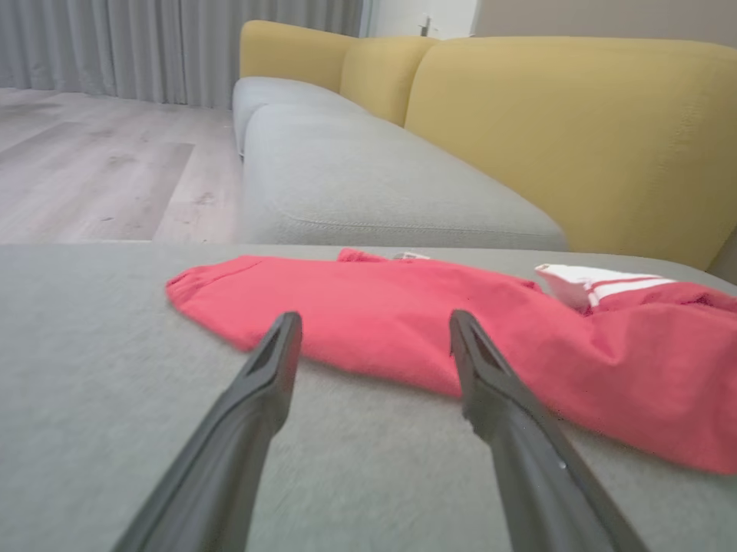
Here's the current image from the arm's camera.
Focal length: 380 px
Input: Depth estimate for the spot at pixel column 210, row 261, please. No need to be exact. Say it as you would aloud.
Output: two hundred ninety-nine millimetres
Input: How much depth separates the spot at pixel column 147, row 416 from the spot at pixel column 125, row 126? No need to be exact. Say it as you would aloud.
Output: two thousand twenty millimetres
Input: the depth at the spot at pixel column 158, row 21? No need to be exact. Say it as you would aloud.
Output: two thousand eight hundred nineteen millimetres
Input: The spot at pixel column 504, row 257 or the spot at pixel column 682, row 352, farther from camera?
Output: the spot at pixel column 504, row 257
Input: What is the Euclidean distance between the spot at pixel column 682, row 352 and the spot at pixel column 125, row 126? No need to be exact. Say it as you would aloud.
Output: two thousand six hundred ninety-four millimetres
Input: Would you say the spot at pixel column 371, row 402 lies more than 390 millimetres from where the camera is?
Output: no
